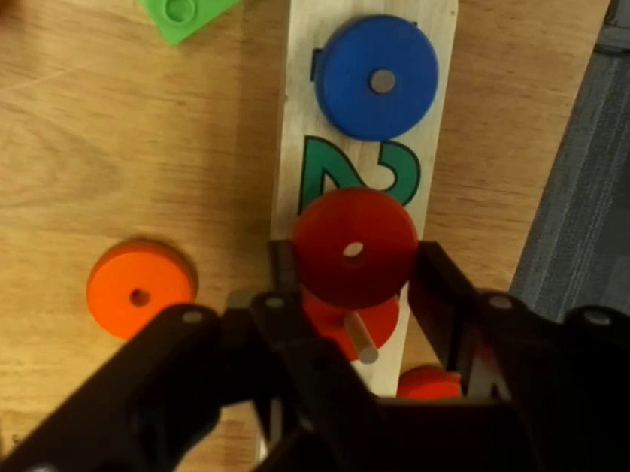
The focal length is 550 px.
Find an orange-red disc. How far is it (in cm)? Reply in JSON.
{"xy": [386, 317], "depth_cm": 19.1}
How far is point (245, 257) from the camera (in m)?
0.21
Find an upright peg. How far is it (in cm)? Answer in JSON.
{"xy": [366, 352], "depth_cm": 17.2}
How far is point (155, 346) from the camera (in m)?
0.11
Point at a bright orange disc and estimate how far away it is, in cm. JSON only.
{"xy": [132, 276], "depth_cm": 19.4}
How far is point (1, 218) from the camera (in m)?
0.19
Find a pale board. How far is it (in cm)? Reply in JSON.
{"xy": [303, 104], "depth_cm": 17.6}
